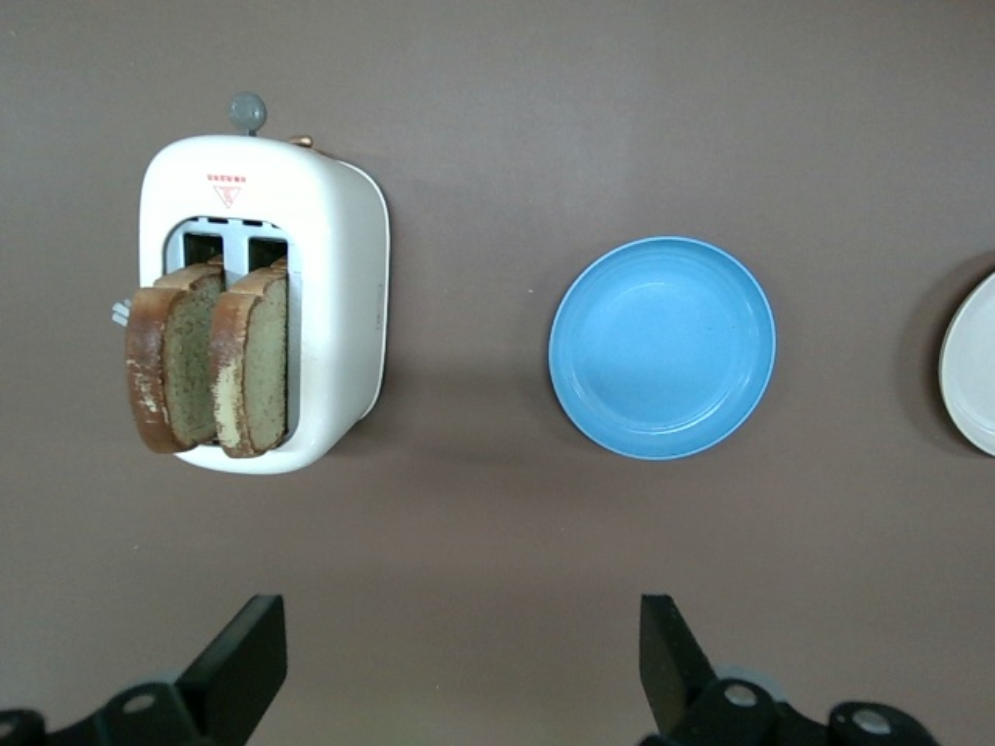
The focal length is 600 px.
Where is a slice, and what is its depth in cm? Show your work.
Position in the image: (167, 334)
Edges: (165, 453), (177, 271)
Span in the image = √((177 - 165)² + (453 - 271)²) = 182 px
Physical span ≈ 10.6 cm
Distance from the camera = focal length × physical span / span in the image = 600 × 10.6 / 182 = 34.9 cm
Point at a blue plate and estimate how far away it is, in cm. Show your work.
Position in the image: (661, 341)
Edges: (549, 348), (775, 348)
Span in the image = 775 - 549 = 226 px
Physical span ≈ 19.8 cm
Distance from the camera = focal length × physical span / span in the image = 600 × 19.8 / 226 = 52.6 cm
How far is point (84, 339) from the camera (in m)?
0.557
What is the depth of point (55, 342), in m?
0.558
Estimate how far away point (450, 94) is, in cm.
50.6
